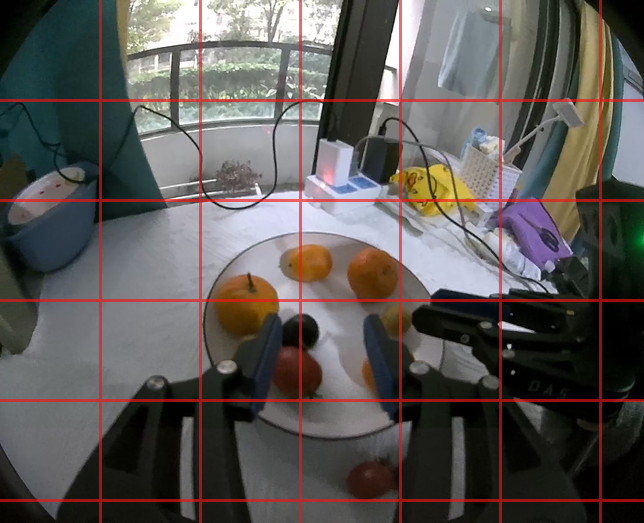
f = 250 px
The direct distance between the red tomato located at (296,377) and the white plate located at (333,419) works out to 37 mm.
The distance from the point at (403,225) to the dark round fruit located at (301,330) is 230 mm.
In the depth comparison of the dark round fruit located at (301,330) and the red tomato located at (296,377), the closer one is the red tomato.
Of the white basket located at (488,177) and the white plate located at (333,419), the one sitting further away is the white basket.
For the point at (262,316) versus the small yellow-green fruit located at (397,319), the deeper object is the small yellow-green fruit located at (397,319).
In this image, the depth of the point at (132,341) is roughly 142 mm.
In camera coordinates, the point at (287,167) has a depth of 1809 mm.
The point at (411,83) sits 1538 mm from the camera.
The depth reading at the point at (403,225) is 322 mm.
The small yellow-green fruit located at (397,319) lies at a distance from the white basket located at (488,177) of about 348 mm.
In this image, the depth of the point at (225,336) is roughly 150 mm.
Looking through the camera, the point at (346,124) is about 366 mm away.
